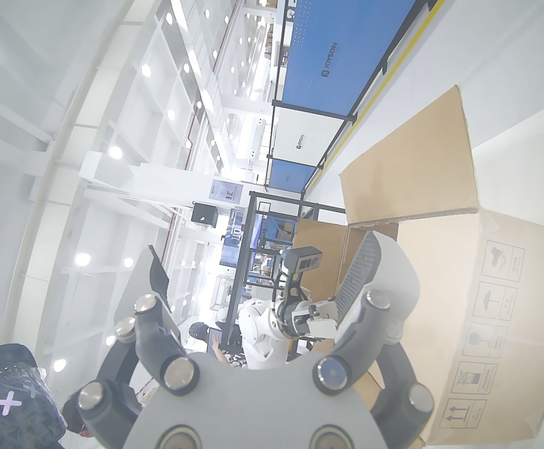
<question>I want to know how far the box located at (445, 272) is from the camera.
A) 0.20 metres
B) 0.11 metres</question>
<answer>A</answer>
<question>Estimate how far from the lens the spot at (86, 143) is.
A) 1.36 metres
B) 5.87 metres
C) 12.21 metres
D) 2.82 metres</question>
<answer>D</answer>
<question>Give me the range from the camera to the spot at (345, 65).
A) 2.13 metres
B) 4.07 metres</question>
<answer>A</answer>
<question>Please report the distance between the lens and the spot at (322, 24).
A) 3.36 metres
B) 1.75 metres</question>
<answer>B</answer>
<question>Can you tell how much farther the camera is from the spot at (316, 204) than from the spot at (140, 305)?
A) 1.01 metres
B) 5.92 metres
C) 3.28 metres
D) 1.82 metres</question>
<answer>A</answer>
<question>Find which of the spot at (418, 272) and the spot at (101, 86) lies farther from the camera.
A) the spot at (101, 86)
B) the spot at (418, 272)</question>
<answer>A</answer>
